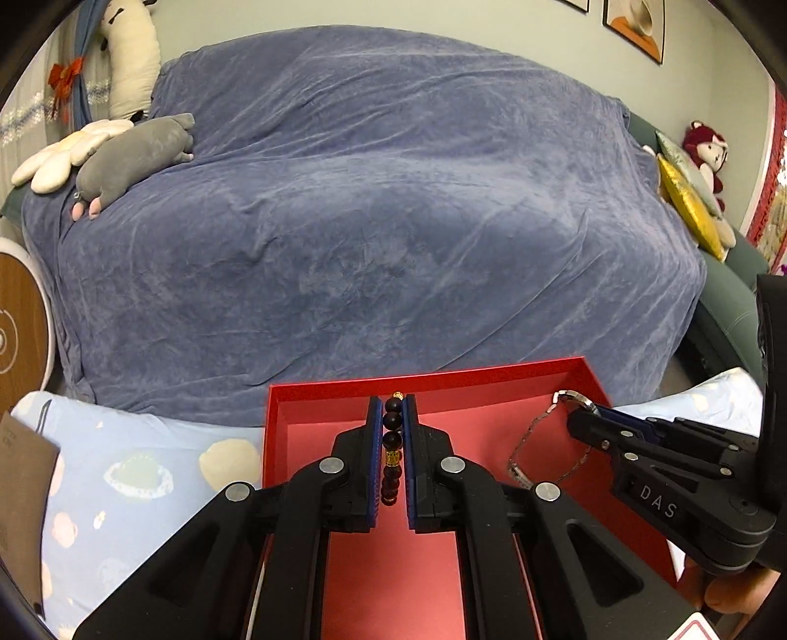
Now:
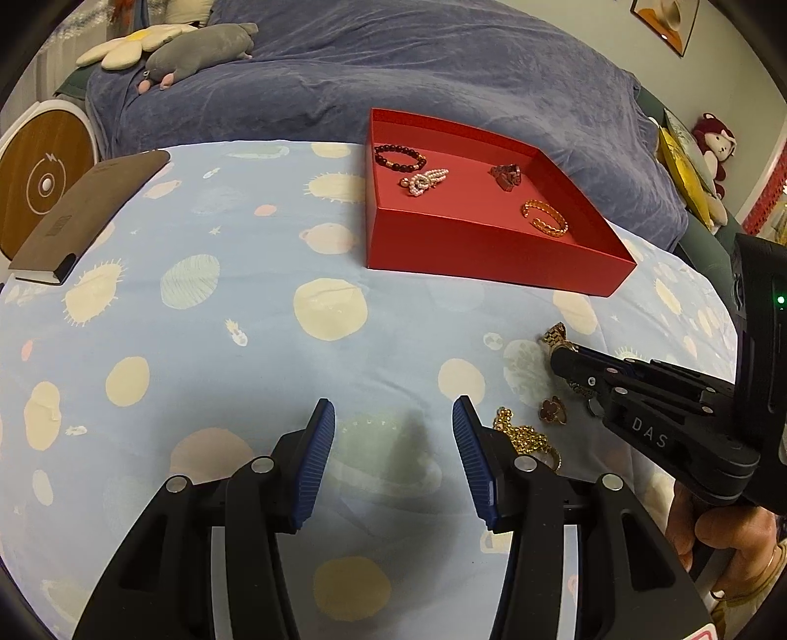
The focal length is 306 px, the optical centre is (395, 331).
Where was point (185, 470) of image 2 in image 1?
out of view
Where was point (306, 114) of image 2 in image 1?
[243, 252]
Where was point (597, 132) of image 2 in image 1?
[601, 187]
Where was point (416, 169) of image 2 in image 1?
hidden
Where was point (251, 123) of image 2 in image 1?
[183, 269]
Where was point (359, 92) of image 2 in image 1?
[303, 212]
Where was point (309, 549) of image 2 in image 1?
out of view
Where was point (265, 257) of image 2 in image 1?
out of view
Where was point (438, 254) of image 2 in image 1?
out of view
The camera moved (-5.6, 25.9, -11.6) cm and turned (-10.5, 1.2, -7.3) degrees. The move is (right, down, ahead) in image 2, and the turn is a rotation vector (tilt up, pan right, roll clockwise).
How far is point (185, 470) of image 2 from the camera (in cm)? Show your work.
Same point in image 1: out of view, so can't triangulate
Depth ≈ 11.1 cm
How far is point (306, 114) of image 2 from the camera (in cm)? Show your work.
Same point in image 1: (243, 252)
Lens distortion: too large to triangulate
Depth ≈ 59.5 cm
